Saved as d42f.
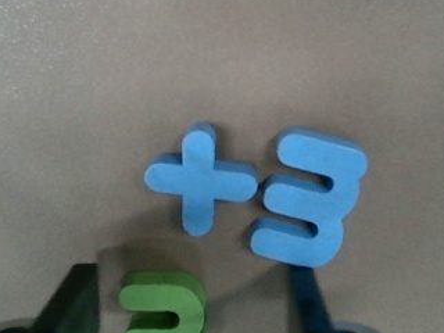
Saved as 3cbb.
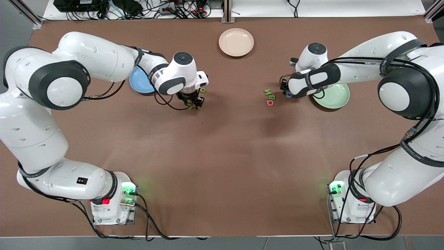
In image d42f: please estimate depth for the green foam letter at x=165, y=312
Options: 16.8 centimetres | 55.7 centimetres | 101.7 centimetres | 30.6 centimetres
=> 16.8 centimetres
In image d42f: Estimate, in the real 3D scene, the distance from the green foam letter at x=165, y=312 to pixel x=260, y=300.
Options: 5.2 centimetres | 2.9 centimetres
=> 2.9 centimetres
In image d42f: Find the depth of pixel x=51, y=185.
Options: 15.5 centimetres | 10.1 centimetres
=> 15.5 centimetres
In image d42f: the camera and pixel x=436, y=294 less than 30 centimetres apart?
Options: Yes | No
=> Yes
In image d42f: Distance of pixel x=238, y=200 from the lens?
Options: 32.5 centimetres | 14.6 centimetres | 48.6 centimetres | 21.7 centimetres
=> 14.6 centimetres
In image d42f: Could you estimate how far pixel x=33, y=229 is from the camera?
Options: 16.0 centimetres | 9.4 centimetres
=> 16.0 centimetres
